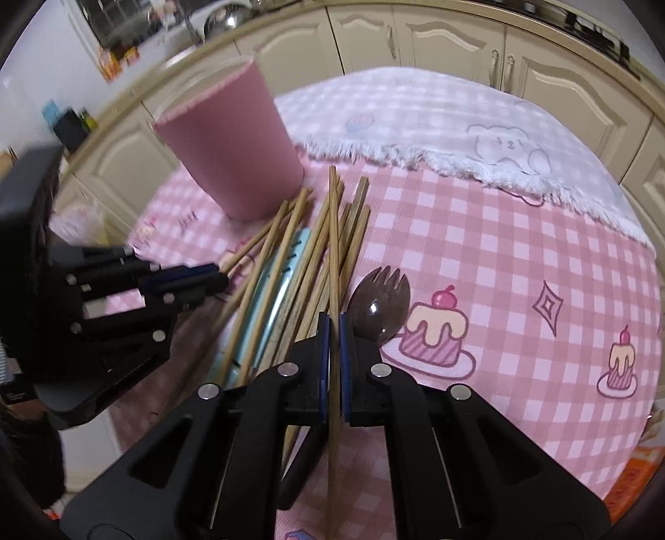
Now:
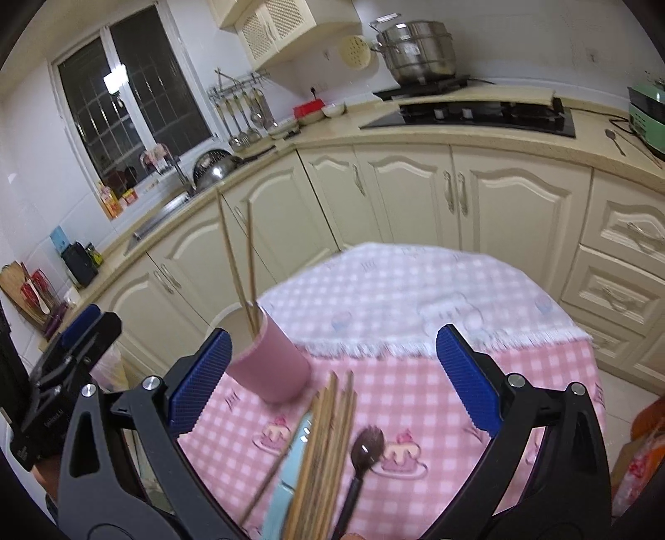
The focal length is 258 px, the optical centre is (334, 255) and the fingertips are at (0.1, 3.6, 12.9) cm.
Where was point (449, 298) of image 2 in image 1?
[508, 130]
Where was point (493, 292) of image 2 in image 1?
[560, 146]
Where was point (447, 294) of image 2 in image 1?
[506, 126]
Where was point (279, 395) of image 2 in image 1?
[250, 205]
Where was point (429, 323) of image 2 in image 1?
[485, 146]
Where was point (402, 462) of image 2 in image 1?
[435, 344]
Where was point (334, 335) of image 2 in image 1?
[347, 136]
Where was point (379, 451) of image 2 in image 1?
[399, 317]
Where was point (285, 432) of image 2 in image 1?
[247, 264]
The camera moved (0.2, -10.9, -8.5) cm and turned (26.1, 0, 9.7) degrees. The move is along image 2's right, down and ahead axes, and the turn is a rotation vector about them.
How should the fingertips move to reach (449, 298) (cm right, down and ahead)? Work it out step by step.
Match in image 1: (508, 130)
Lens distortion: too large to triangulate
Estimated depth ≈ 30.9 cm
Right of the camera ≈ 14.9 cm
Down from the camera ≈ 5.5 cm
Offset = (right, down, depth) − fingertips = (14.9, 5.5, 30.9) − (0.1, 3.6, 12.9) = (14.8, 1.9, 18.0) cm
Would the fingertips close on that exact spot? no
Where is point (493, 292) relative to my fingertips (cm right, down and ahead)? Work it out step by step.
Match in image 1: (560, 146)
Lens distortion: too large to triangulate
Estimated depth ≈ 28.5 cm
Right of the camera ≈ 20.5 cm
Down from the camera ≈ 4.8 cm
Offset = (right, down, depth) − fingertips = (20.5, 4.8, 28.5) − (0.1, 3.6, 12.9) = (20.4, 1.2, 15.6) cm
Would the fingertips close on that exact spot? no
